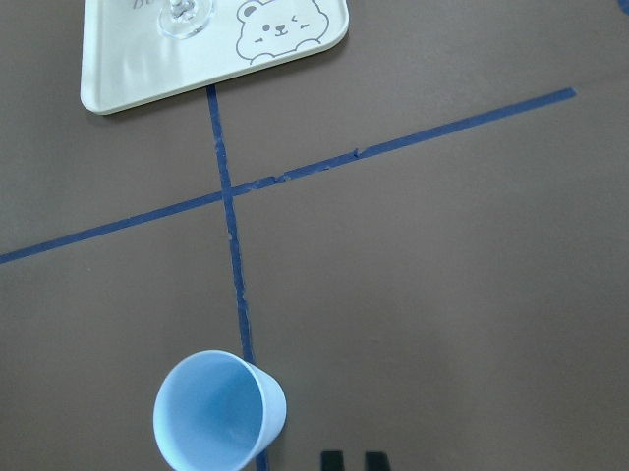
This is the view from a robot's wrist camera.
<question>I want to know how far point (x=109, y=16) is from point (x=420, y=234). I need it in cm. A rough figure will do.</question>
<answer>I'd say 46 cm.</answer>
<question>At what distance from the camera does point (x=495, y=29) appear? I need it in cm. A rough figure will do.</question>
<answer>Depth: 43 cm.</answer>
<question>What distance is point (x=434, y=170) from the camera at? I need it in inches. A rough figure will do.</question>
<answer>It's 16 in away.</answer>
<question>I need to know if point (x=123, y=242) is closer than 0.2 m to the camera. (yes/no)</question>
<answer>No</answer>
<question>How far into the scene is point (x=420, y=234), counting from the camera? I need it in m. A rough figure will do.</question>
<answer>0.38 m from the camera.</answer>
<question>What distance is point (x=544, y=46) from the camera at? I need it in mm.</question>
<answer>That's 408 mm.</answer>
